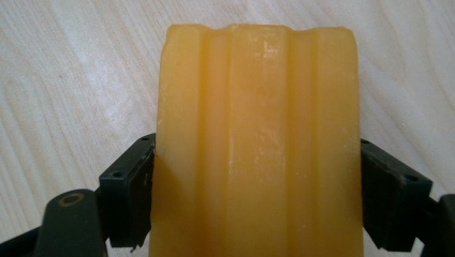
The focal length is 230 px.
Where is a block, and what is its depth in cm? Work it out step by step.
Position in the image: (258, 145)
Endpoints: (156, 140), (358, 140)
Apparent size = 358 - 156 = 202 px
Physical size ≈ 6.9 cm
Distance from the camera = focal length × physical size / apparent size = 230 × 6.9 / 202 = 7.9 cm
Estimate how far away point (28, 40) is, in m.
0.117
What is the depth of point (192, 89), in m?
0.080
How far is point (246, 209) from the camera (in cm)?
7.5
